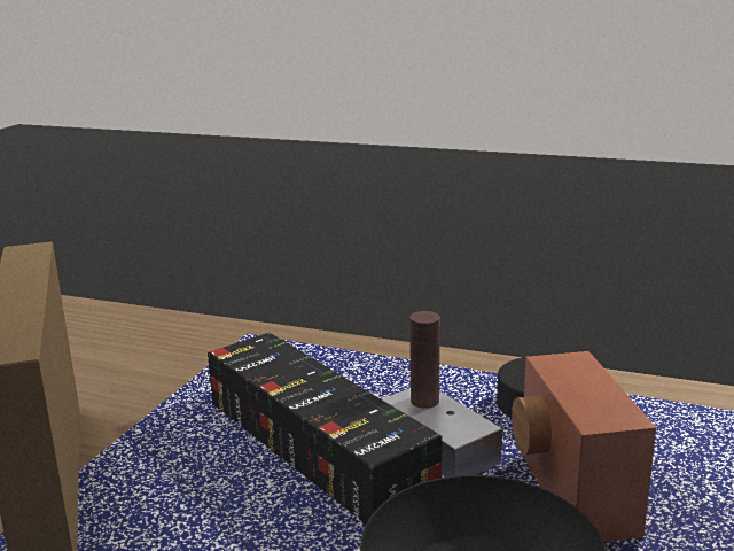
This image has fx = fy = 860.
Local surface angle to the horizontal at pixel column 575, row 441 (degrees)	90°
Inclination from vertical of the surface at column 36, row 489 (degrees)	0°
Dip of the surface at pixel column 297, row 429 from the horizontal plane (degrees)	90°
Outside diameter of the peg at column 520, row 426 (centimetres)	3 centimetres
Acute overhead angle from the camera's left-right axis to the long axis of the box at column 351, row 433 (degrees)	52°
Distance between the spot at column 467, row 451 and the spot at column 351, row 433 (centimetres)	7 centimetres
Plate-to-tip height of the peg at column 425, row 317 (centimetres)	6 centimetres
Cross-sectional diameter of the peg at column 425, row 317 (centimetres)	2 centimetres
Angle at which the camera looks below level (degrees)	21°
